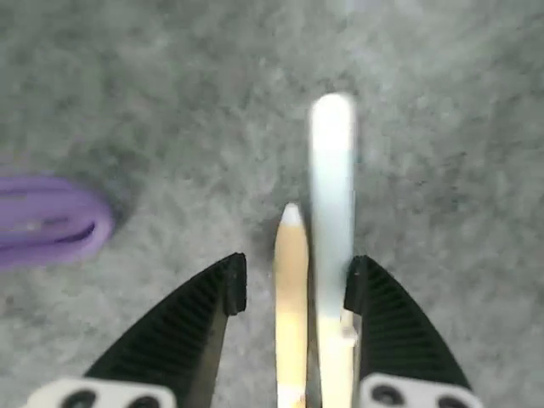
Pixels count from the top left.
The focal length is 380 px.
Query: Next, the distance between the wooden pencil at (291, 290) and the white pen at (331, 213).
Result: About 0.029m apart.
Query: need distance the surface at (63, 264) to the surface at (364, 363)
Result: Around 0.102m, point to point.
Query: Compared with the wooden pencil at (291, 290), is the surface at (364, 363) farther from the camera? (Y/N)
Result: N
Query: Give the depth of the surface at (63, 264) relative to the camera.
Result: I'd say 0.128m.
